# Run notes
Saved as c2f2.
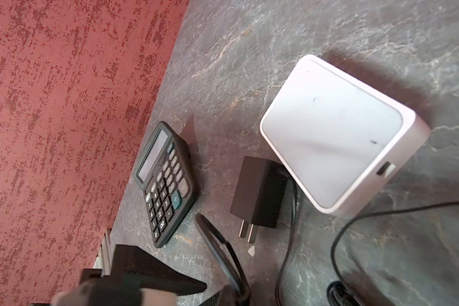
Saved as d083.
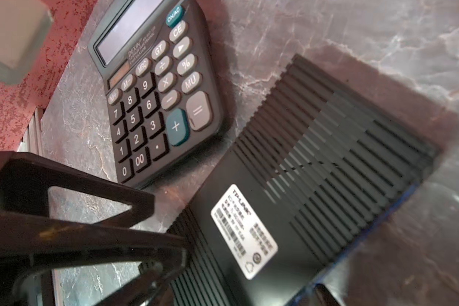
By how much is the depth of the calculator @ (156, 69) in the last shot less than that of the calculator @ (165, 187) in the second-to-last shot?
173 mm
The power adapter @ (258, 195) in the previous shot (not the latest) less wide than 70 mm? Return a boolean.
True
